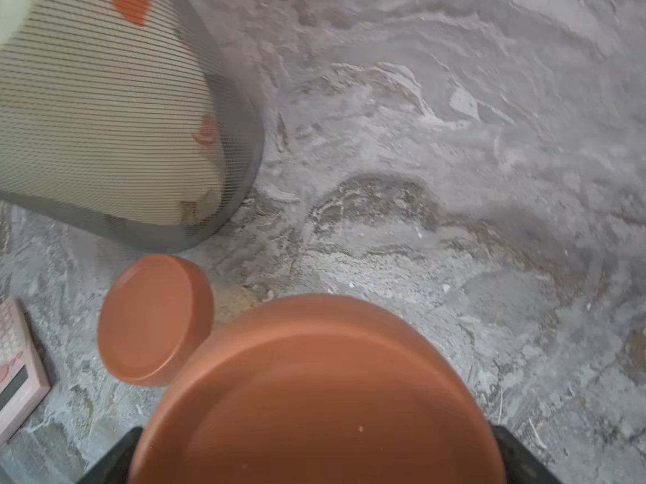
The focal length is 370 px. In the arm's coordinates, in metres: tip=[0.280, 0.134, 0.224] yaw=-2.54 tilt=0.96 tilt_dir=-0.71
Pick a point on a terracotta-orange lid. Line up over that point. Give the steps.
Terracotta-orange lid: at (316, 461)
Spot straight below the gripper: (322, 449)
Gap right in the image ≈ 0.005 m
Gap up in the image ≈ -0.002 m
Image right, in the arm's axes = (cos(yaw), sin(yaw)) = (cos(-2.54), sin(-2.54)) = (-0.824, -0.566)
Image up, in the arm's axes = (-sin(yaw), cos(yaw)) = (0.566, -0.824)
Move = gap right × image right + gap up × image up = 0.005 × (-0.824, -0.566) + (-0.002) × (0.566, -0.824) = (-0.005, -0.001) m
Target = tip + move = (0.280, 0.134) + (-0.005, -0.001) = (0.275, 0.133) m
Distance to move = √((-0.005)² + (-0.001)²) = 0.005 m
Already lined up (within 0.02 m)? 0.005 < 0.02, so yes
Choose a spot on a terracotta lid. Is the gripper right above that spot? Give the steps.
Terracotta lid: at (154, 317)
Spot straight below the gripper: (322, 449)
Gap right in the image ≈ -0.152 m
Gap up in the image ≈ 0.067 m
Image right, in the arm's axes = (cos(yaw), sin(yaw)) = (cos(-2.54), sin(-2.54)) = (-0.824, -0.566)
Image up, in the arm's axes = (-sin(yaw), cos(yaw)) = (0.566, -0.824)
Move = gap right × image right + gap up × image up = -0.152 × (-0.824, -0.566) + 0.067 × (0.566, -0.824) = (0.163, 0.031) m
Target = tip + move = (0.280, 0.134) + (0.163, 0.031) = (0.443, 0.165) m
Distance to move = √(0.163² + 0.031²) = 0.166 m
Lined up (within 0.02 m)? 0.166 ≥ 0.02, so no
